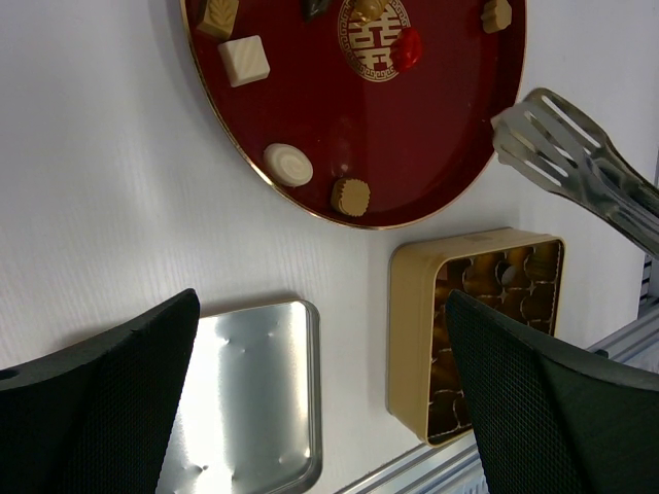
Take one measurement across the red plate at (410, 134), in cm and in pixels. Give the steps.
Actual size ≈ 15.2 cm
Edges: (353, 24), (353, 225)
Size in pixels = 225 - 24 = 201 px
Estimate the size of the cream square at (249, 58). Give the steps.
Actual size ≈ 2.7 cm
Edges: (224, 66), (265, 54)
Size in pixels = sqrt((265 - 224)^2 + (66 - 54)^2) = 43 px
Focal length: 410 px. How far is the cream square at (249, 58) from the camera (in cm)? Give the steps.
Distance from the camera = focal length * actual size / size in pixels = 410 * 2.7 / 43 = 25.7 cm
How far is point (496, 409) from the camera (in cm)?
10.6
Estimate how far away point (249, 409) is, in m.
0.323
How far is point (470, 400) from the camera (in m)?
0.126
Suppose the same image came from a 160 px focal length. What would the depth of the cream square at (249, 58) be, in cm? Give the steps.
Distance from the camera = focal length * actual size / size in pixels = 160 * 2.7 / 43 = 10.0 cm
